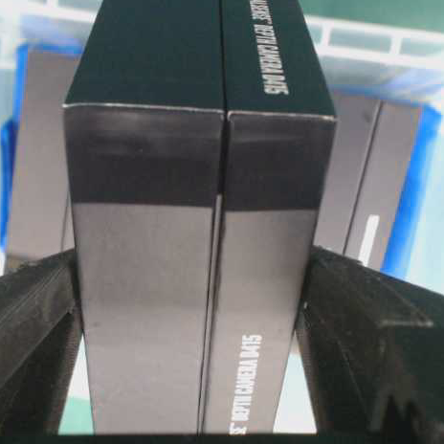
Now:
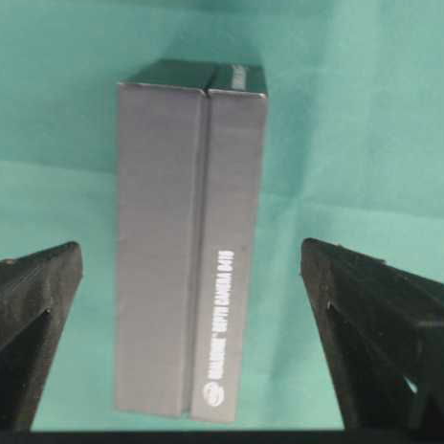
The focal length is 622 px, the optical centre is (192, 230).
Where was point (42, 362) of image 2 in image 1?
on the gripper
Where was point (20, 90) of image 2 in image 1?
hidden
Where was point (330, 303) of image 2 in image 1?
on the gripper
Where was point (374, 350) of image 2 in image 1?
on the gripper
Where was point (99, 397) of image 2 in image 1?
out of view
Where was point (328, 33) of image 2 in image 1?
hidden
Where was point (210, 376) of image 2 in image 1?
out of view
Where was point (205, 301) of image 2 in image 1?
out of view
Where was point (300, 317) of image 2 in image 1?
out of view
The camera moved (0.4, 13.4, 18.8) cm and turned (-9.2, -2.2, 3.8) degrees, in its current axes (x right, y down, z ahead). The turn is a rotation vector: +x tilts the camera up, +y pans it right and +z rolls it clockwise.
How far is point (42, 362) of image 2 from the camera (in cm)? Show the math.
Same point in image 1: it moves with the camera, so can't triangulate
Depth by eye ≈ 13.7 cm
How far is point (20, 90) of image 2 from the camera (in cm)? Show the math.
Same point in image 1: hidden, so can't triangulate
Depth by eye ≈ 31.7 cm
